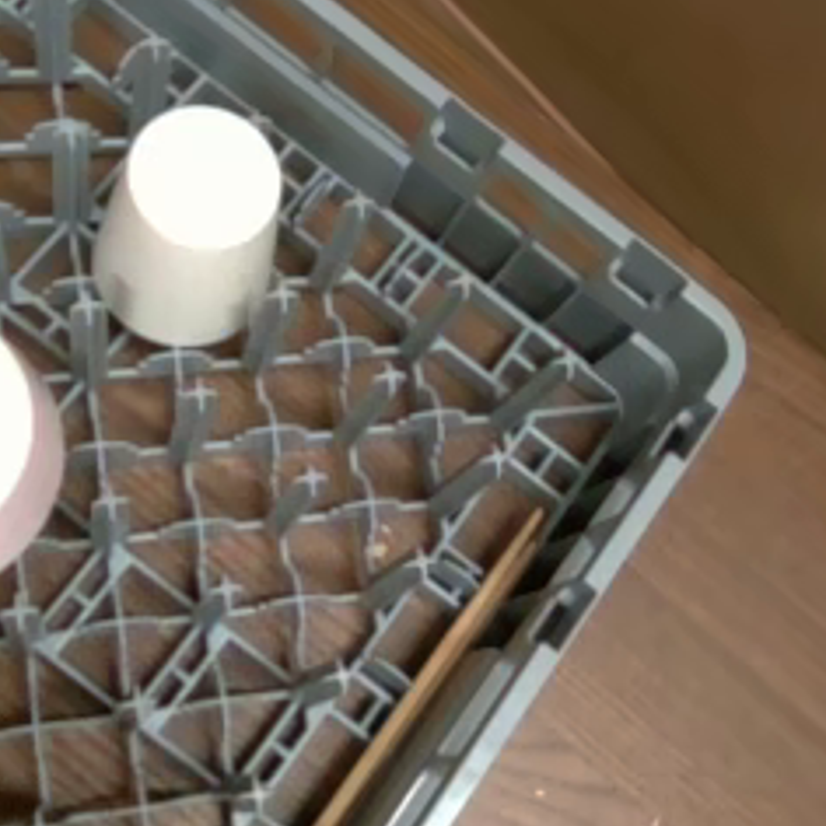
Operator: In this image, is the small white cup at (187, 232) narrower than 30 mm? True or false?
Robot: False.
